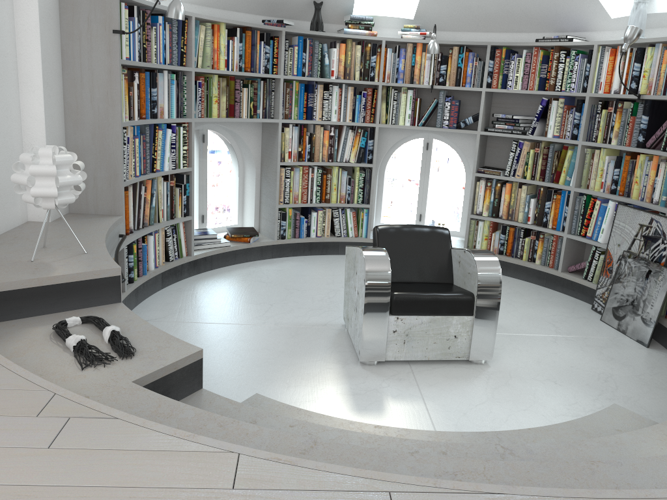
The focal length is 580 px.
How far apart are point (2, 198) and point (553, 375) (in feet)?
10.7

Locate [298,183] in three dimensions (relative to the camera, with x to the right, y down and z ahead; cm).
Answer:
(-33, -46, 537)

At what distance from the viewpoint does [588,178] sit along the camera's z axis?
185 inches

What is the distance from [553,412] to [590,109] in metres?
2.67

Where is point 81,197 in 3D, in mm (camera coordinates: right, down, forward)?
(-1603, -224, 3676)

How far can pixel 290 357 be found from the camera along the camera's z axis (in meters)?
3.43

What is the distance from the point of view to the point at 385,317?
130 inches

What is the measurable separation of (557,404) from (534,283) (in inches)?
85.7

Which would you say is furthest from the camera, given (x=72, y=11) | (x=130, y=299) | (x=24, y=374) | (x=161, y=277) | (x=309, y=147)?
(x=309, y=147)

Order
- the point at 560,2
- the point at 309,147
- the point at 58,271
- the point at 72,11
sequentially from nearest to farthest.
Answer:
1. the point at 58,271
2. the point at 72,11
3. the point at 560,2
4. the point at 309,147

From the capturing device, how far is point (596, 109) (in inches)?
181

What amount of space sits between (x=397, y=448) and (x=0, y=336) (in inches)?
63.5

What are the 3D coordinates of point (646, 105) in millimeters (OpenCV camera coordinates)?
(2270, -925, 4187)

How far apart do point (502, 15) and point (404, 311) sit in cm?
314

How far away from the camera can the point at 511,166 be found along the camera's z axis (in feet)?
16.9

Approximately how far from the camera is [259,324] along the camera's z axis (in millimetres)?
3879

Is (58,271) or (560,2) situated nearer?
(58,271)

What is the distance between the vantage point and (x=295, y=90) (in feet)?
17.0

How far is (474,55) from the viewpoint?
5.15 meters

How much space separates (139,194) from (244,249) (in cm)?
132

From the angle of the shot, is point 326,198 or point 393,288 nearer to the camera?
point 393,288

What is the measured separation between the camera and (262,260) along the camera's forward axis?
533 cm

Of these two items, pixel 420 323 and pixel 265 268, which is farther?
pixel 265 268
